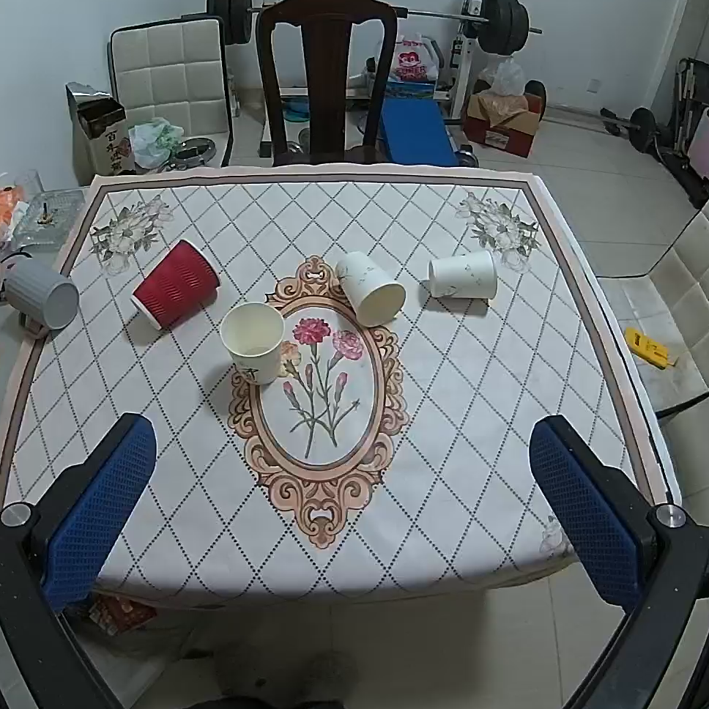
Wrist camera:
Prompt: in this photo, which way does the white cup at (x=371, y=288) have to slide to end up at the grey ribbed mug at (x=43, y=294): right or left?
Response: Left.

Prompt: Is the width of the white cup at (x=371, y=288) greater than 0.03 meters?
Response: Yes.

